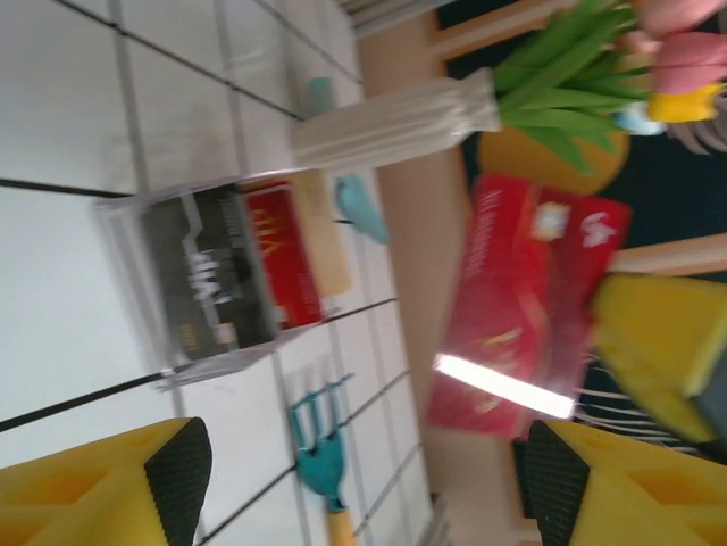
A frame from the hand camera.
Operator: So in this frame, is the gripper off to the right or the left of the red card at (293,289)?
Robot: right
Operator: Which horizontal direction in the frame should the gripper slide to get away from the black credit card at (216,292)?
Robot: right
